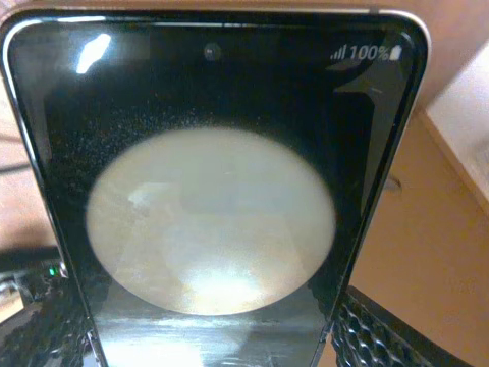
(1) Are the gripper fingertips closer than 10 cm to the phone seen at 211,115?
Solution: yes
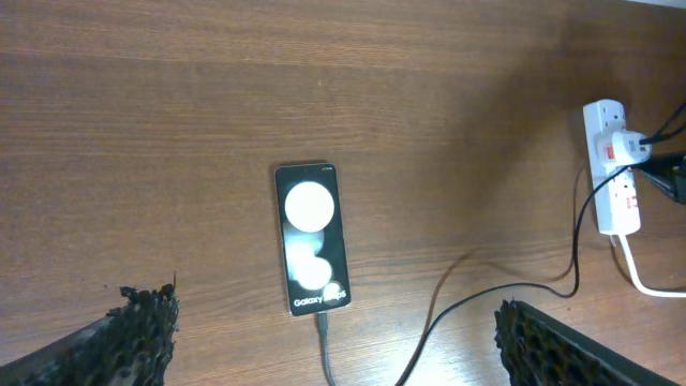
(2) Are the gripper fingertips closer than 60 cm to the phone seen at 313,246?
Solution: yes
